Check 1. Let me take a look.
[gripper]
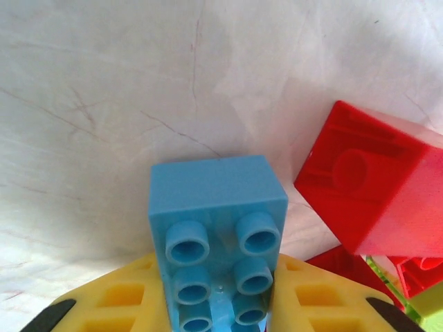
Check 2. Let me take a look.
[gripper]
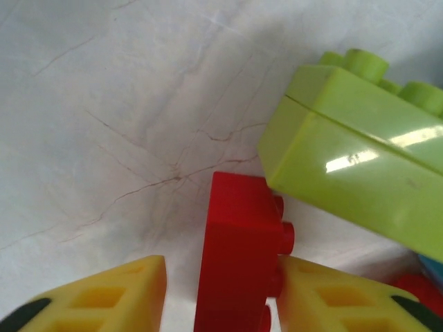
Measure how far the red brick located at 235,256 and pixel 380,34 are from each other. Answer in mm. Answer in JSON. {"value_mm": 75}
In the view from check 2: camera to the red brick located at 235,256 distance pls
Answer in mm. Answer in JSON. {"value_mm": 69}
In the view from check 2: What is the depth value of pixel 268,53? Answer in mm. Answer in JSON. {"value_mm": 81}
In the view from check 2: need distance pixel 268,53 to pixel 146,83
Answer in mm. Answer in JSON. {"value_mm": 39}
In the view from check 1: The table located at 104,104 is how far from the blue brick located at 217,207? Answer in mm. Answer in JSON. {"value_mm": 37}
